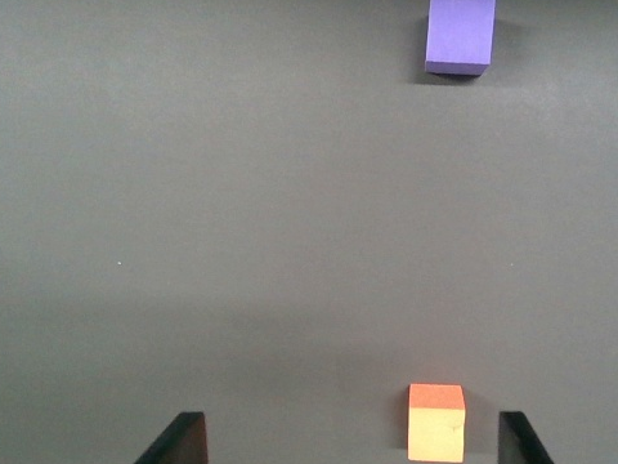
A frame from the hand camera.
### To push the purple block at column 462, row 22 off the nearer of the photo's left and right edges, which side of it do I poke, right or left?
left

### Laying a cloth over one half of the frame, left or right, which half leaves the orange block at column 437, row 405 uncovered?
left

### If the camera pans left, will the purple block at column 462, row 22 drift toward the middle of the frame?
no

